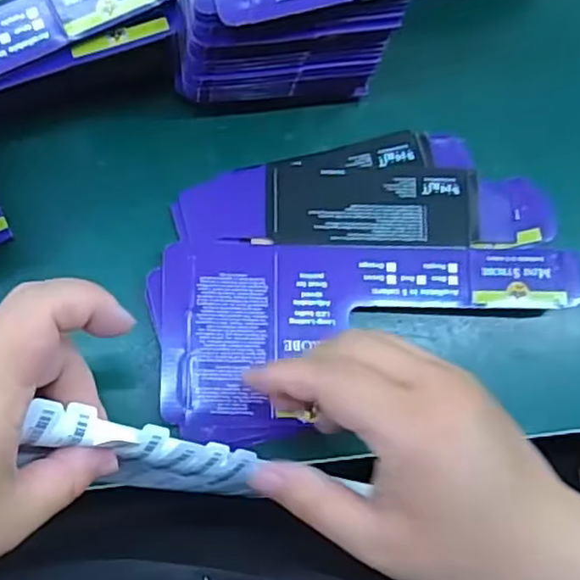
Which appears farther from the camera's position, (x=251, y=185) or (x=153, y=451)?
(x=251, y=185)

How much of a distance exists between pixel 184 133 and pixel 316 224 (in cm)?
8.6

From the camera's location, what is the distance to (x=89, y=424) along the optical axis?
0.23 metres

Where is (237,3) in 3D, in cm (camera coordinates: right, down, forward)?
(-2.7, -12.1, 29.9)

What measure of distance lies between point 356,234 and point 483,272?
0.07 meters

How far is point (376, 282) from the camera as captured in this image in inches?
14.06

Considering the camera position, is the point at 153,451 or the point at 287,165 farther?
the point at 287,165

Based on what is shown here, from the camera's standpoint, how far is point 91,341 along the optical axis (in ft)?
1.07

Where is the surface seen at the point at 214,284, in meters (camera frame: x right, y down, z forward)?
(-0.041, -0.002, 0.337)

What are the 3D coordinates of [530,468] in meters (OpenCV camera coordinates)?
(0.087, 0.069, 0.264)

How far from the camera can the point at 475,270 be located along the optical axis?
0.37 meters

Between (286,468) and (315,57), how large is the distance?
20.0cm

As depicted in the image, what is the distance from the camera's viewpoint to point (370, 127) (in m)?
0.39

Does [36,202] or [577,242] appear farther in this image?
[577,242]

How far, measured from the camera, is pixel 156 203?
350 millimetres

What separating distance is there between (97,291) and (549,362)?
0.26m

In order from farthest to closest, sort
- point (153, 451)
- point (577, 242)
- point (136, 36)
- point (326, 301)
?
1. point (577, 242)
2. point (326, 301)
3. point (136, 36)
4. point (153, 451)

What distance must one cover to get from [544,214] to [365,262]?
0.327 ft

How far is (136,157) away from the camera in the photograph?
1.159ft

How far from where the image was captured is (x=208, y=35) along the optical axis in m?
0.31

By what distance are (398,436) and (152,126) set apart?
0.703 ft

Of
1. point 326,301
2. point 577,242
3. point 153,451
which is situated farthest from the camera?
point 577,242

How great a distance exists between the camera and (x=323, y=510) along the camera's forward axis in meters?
0.25
